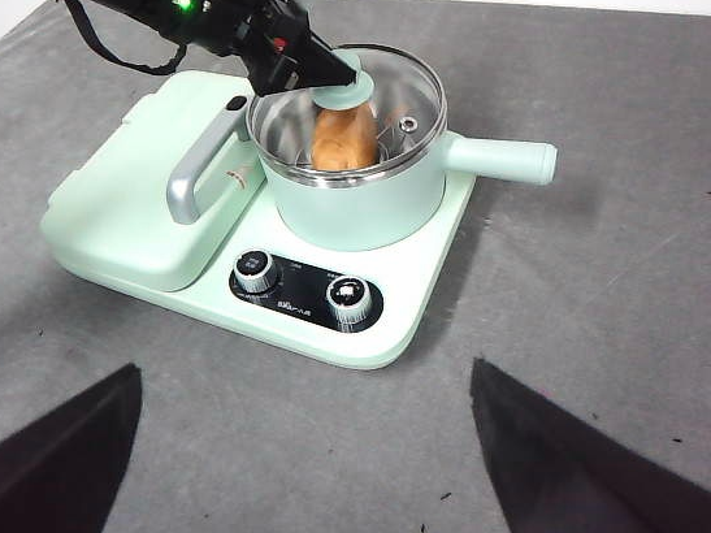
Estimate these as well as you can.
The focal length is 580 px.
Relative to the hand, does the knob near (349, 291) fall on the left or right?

Right

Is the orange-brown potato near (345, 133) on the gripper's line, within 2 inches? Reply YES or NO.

YES

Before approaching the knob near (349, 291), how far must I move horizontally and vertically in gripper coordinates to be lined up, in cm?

Right 3.3 centimeters, down 12.6 centimeters

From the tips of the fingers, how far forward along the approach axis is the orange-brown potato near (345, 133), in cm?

~35.8 centimeters

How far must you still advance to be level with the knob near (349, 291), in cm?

~29.8 centimeters

